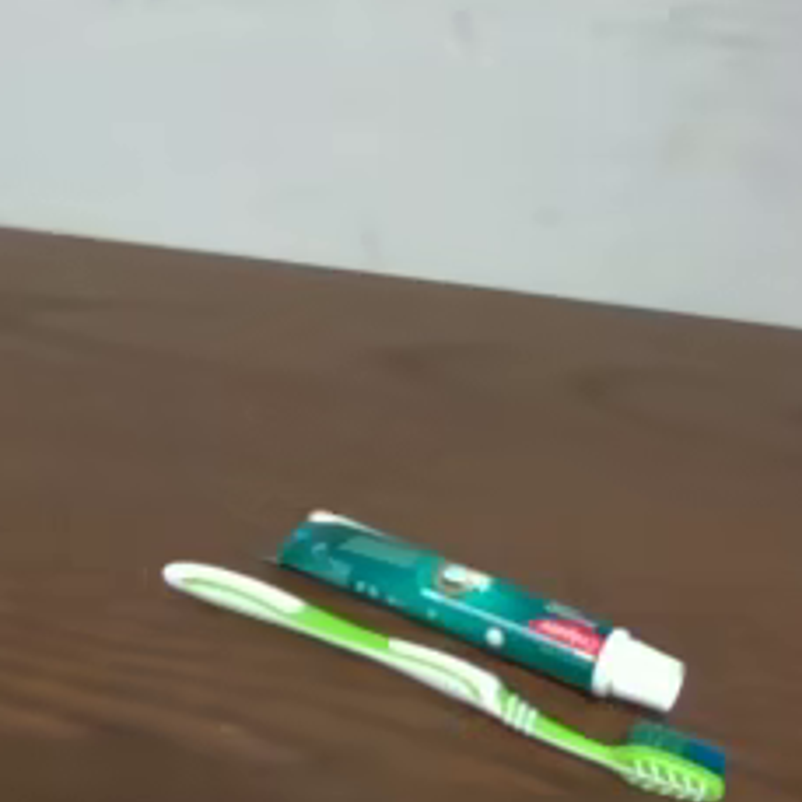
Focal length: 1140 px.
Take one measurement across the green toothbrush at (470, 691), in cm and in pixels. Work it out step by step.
Real span ≈ 18.5 cm
Endpoints: (168, 583), (722, 782)
Apparent span = √((722 − 168)² + (782 − 583)²) = 589 px
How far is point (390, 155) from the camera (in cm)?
58.4
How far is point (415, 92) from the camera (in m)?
0.566
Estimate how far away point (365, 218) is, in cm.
60.2
